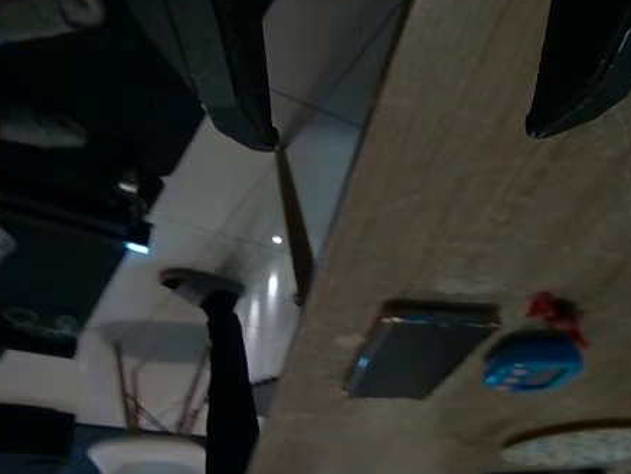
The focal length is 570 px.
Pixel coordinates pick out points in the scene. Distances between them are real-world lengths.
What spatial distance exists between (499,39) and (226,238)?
1529 millimetres

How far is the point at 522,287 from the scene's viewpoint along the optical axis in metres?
0.322

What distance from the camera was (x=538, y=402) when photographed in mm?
524

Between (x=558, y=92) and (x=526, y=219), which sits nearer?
(x=558, y=92)

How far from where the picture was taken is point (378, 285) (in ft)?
1.042

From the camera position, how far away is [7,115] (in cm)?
116.2

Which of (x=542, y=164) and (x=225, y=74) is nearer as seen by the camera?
(x=225, y=74)

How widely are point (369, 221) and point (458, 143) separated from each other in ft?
0.205

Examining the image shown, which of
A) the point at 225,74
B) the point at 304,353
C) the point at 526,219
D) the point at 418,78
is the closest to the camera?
the point at 225,74

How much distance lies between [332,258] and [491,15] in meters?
0.156

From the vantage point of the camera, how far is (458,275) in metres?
0.308

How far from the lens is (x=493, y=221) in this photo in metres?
0.262

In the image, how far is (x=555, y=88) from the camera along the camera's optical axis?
9.3cm

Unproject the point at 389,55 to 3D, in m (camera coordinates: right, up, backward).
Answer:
(0.025, 0.061, -0.190)

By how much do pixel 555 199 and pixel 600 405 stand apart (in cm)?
37.8

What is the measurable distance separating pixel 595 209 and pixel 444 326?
0.419ft

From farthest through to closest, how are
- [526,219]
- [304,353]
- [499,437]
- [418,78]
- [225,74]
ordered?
[499,437], [304,353], [526,219], [418,78], [225,74]

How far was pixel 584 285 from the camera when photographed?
0.320m

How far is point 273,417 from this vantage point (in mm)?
558

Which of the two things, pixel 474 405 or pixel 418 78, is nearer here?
pixel 418 78

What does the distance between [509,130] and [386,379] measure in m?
0.270

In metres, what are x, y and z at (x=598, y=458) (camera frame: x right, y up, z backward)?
(0.371, -0.291, -0.735)

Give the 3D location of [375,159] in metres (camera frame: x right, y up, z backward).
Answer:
(0.024, 0.031, -0.226)
